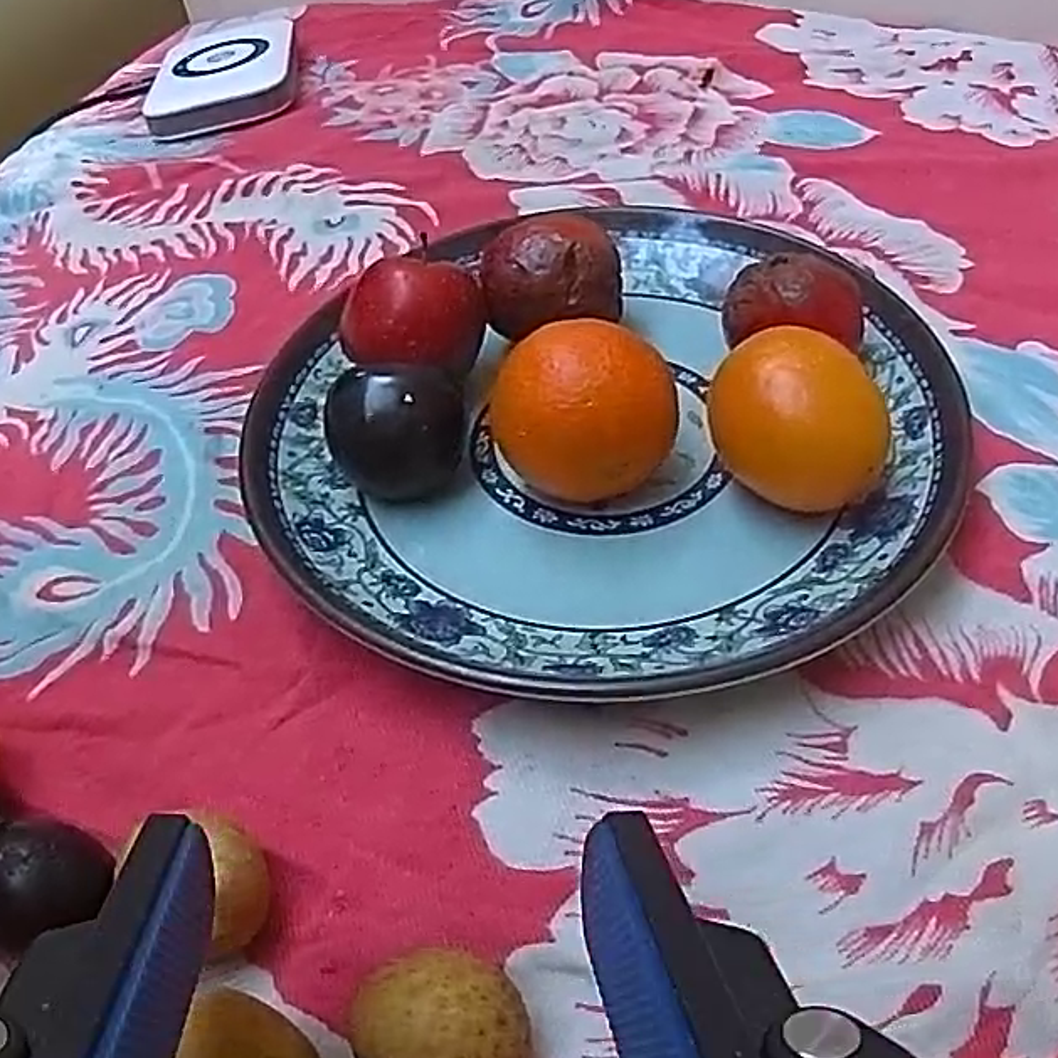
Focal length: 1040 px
1. Planning a pinch grasp on the dark fruit at (396, 426): how wide is it? Tell me briefly.
Somewhere near 27 mm.
2. When you look at this picture and think about how far things are from the camera, which would you say is nearer, the orange at (798, 411) or the dark fruit at (396, 426)? Tell me briefly.
The orange is in front.
3. Measure the straight-line distance from the dark fruit at (396, 426) to the red apple at (414, 312). Tell me briefly.
Looks like 28 mm.
4. Given the blue-patterned plate and the red apple at (414, 312), return the one farther from the camera. Tell me briefly.
I think the red apple.
